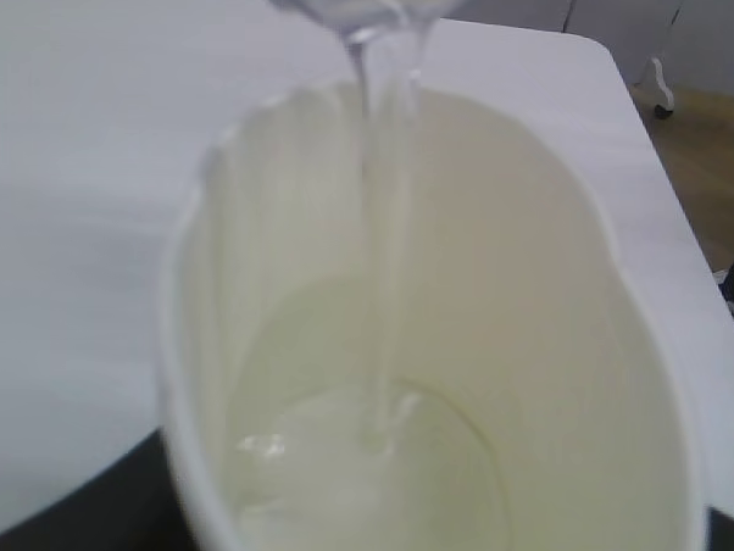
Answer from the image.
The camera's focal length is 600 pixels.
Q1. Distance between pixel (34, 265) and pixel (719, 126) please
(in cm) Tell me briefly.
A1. Measured point to point, pixel (34, 265) and pixel (719, 126) are 195.3 centimetres apart.

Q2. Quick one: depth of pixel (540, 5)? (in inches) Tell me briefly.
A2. The distance between the lens and pixel (540, 5) is 60.6 inches.

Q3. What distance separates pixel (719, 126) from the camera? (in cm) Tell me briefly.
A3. Pixel (719, 126) sits 175.5 centimetres from the camera.

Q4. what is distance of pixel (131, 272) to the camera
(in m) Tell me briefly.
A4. The camera is separated from pixel (131, 272) by 0.246 metres.

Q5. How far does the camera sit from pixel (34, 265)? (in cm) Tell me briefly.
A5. The depth of pixel (34, 265) is 24.4 centimetres.

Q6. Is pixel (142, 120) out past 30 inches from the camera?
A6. No.

